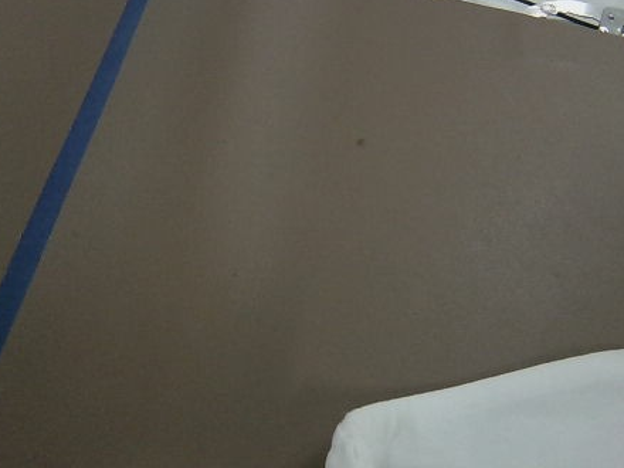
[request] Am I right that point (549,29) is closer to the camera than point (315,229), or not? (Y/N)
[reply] N
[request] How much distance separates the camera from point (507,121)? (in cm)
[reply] 32.6 centimetres, roughly.
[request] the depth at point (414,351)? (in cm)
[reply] Approximately 25.5 centimetres.
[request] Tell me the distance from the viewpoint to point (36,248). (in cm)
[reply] About 25.3 centimetres.
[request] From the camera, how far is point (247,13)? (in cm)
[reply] The camera is 33.8 centimetres from point (247,13).
